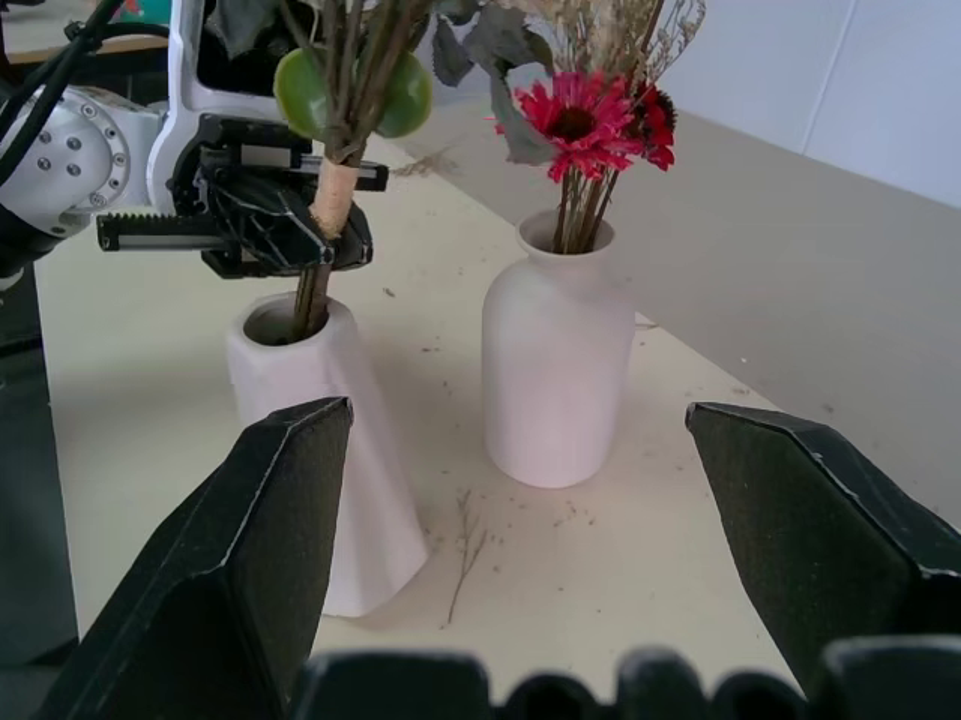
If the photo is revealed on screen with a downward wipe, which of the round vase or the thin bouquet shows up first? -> the thin bouquet
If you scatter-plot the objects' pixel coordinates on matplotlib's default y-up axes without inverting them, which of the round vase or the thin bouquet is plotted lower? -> the thin bouquet
